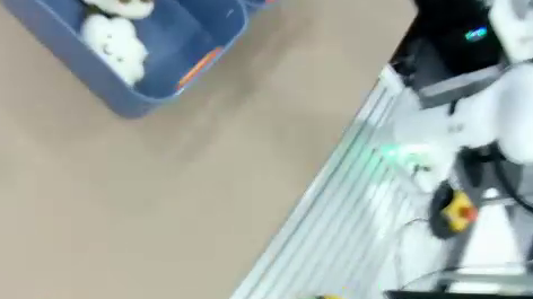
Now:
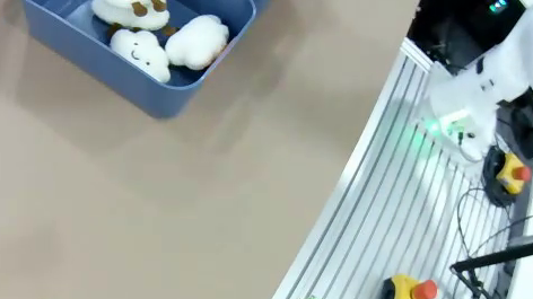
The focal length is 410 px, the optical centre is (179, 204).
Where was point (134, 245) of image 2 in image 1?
[81, 250]
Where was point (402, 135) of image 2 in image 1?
[358, 158]
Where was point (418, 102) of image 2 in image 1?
[381, 125]
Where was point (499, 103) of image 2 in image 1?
[462, 147]
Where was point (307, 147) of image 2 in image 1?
[269, 167]
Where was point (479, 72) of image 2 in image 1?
[450, 114]
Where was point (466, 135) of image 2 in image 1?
[422, 168]
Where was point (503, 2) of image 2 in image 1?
[480, 33]
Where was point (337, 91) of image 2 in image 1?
[308, 113]
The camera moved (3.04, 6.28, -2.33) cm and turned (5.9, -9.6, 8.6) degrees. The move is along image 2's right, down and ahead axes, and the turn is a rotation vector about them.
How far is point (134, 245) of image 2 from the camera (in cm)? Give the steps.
Same point in image 1: (81, 250)
Lens distortion: small
Corrected for the turn = (81, 250) rotated by (-5.9, 9.6, -8.6) degrees = (161, 301)
Parallax in y = 301 - 245 = 56 px
Pixels from centre = 301 - 204 = 97 px
Depth = (focal length × move down - pixels from centre × move ahead) / parallax = (410 × 6.28 - 97 × (-2.33)) / 56 = (2574.8 - (-226.01)) / 56 = 2800.81 / 56 = 50.0 cm
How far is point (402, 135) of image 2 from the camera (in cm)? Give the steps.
Same point in image 1: (358, 158)
Lens distortion: too large to triangulate
Estimated depth ≈ 81.0 cm
